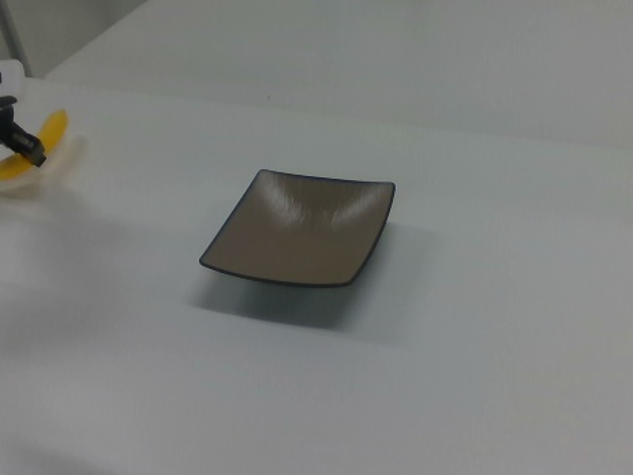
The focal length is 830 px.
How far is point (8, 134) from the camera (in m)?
1.248
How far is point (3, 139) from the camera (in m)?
1.269
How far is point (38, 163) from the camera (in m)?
1.344
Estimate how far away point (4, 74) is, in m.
1.183
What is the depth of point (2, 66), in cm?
119.0
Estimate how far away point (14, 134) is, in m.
1.259
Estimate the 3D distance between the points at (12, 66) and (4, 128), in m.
0.104
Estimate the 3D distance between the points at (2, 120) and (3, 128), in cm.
1.5
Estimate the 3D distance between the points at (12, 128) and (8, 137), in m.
0.014
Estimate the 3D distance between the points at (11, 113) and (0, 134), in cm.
3.5
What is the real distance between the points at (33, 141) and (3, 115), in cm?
6.1
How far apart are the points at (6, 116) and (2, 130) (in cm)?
2.2
